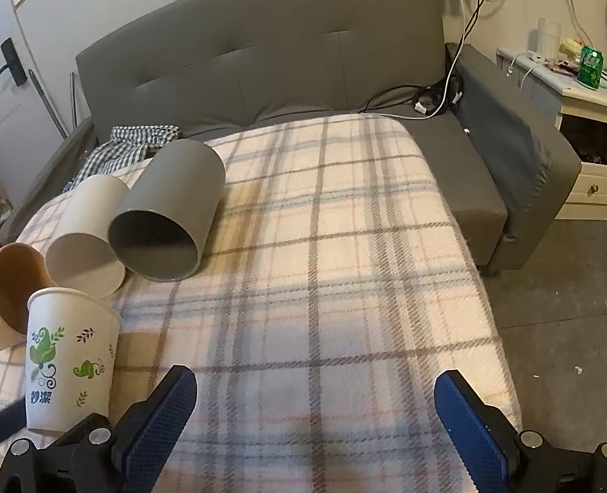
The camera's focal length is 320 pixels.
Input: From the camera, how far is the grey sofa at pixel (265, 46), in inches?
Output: 29.1 in
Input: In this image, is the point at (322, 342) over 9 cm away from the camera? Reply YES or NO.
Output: YES
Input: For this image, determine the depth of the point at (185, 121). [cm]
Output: 88.5 cm
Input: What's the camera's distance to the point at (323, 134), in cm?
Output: 32.6 cm
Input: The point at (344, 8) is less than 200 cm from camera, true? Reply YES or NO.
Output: YES
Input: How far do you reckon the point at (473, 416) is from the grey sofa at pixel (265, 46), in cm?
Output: 90.4 cm
